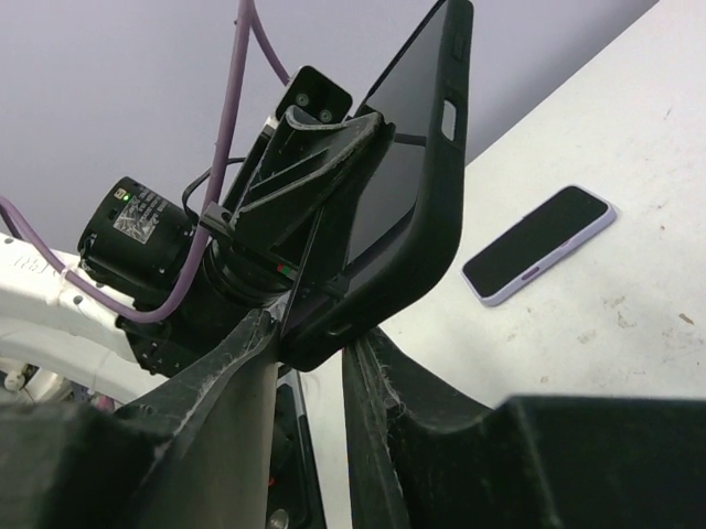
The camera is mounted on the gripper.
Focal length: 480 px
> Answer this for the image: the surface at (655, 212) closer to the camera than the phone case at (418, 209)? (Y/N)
N
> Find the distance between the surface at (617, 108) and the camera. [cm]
57.4 cm
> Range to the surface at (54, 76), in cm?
57.5 cm
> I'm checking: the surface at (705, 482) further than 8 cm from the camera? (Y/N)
N
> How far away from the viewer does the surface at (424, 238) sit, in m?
0.104 m
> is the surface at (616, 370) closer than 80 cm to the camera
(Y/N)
Y
